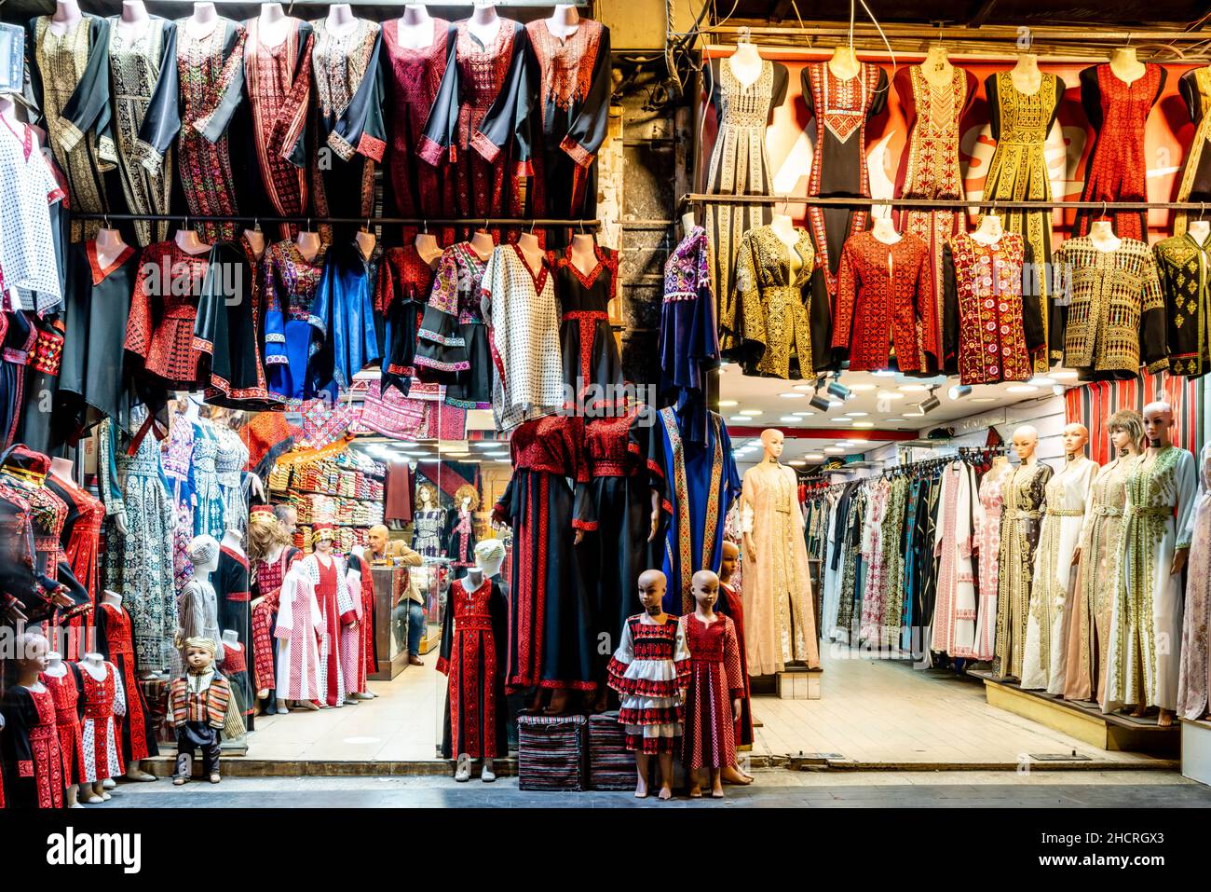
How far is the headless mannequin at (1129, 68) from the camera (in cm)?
470.3
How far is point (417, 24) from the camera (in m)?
4.285
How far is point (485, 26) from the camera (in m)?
4.270
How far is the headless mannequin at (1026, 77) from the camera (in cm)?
468.4
